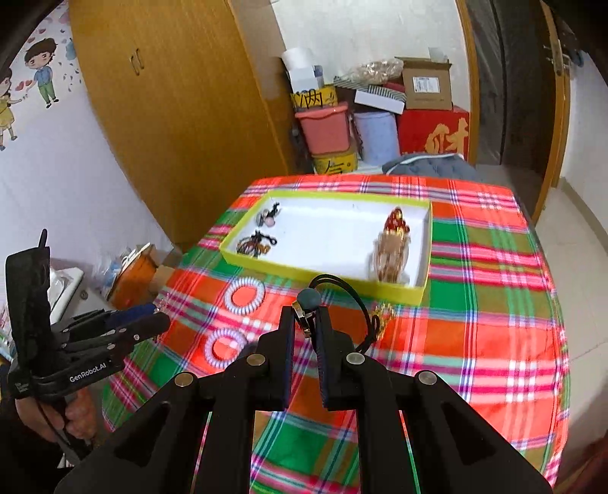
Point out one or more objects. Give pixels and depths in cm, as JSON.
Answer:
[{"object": "wooden wardrobe", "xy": [171, 95], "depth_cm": 58.8}, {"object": "yellow-green tray", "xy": [307, 237], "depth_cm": 34.5}, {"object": "gold trinket", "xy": [382, 317], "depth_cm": 23.0}, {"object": "grey bead", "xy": [309, 297], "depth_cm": 12.3}]

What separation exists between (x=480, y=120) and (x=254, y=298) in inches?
69.91

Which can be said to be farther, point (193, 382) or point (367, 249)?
point (367, 249)

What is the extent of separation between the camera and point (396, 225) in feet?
0.96

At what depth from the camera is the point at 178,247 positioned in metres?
1.26

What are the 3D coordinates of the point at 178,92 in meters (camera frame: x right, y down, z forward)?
(-0.436, -0.570, 0.582)

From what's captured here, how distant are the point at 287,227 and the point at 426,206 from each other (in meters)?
0.22

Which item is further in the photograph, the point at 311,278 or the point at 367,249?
the point at 367,249

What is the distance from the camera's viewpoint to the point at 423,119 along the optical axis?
847 millimetres

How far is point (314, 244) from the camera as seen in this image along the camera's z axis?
33.1 cm

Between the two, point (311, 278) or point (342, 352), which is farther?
point (311, 278)

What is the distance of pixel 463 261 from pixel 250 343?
27.1 centimetres

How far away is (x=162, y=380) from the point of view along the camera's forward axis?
229 millimetres

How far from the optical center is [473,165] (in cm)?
103.2

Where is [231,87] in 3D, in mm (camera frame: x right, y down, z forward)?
(-228, -535, 581)

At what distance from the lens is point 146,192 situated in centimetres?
95.1

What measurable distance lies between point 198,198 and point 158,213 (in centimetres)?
31.8

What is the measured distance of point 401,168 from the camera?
2.740 feet
